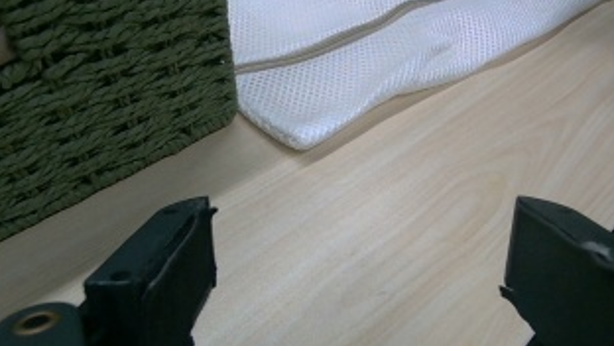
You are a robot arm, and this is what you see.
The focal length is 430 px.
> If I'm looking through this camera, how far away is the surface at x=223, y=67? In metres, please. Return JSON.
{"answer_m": 0.22}
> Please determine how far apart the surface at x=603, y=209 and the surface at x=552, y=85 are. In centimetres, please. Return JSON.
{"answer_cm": 11}
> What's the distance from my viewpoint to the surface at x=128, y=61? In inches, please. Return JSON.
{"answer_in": 7}
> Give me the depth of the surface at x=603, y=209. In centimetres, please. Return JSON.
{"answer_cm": 23}
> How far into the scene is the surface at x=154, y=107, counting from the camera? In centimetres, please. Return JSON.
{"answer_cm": 21}
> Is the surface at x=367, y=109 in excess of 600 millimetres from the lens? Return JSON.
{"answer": false}
